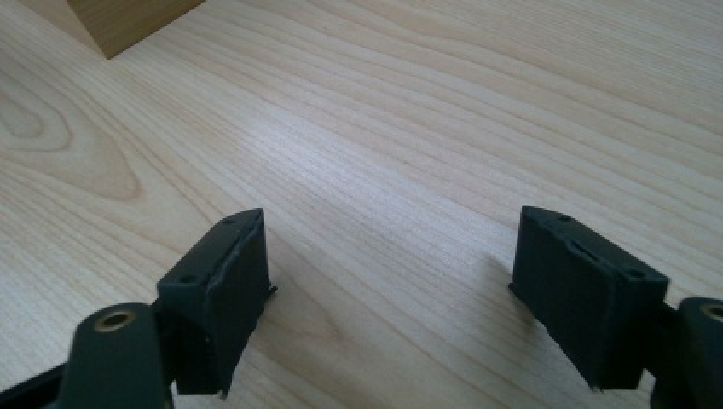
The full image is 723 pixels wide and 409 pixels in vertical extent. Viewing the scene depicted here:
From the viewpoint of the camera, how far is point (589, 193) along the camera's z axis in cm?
11.8

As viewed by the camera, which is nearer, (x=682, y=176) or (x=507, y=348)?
(x=507, y=348)

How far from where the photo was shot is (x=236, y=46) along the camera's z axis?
0.509ft

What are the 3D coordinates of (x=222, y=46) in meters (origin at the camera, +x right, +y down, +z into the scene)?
(-0.058, -0.066, 0.155)

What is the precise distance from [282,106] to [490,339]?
0.341ft

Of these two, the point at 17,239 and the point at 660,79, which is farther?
the point at 660,79

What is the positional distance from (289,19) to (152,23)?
0.058 m

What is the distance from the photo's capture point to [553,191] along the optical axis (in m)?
0.119

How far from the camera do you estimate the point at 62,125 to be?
13.3cm

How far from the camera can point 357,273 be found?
105mm

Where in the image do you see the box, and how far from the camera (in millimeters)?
[128,23], 150 millimeters

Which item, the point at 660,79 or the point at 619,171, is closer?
the point at 619,171

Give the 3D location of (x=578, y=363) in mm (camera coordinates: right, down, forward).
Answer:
(40, 29, 68)

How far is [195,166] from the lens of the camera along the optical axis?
12.4 centimetres

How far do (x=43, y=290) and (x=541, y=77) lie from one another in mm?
181

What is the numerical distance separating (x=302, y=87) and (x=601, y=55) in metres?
0.123

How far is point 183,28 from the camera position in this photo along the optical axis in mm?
162

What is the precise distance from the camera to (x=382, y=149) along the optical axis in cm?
12.7
